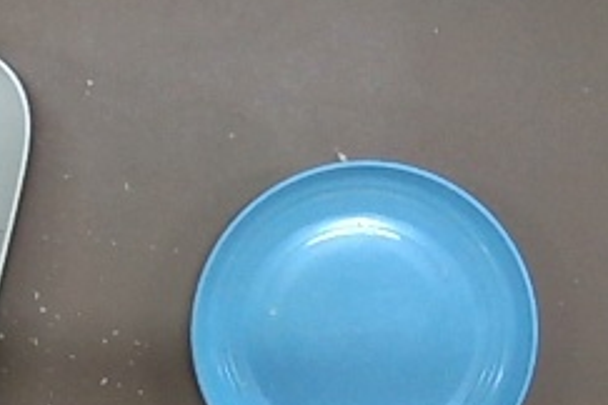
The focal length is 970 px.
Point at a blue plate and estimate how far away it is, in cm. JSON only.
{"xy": [366, 303], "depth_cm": 57.3}
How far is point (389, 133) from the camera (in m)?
0.575
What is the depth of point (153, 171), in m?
0.576
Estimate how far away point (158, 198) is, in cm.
57.7
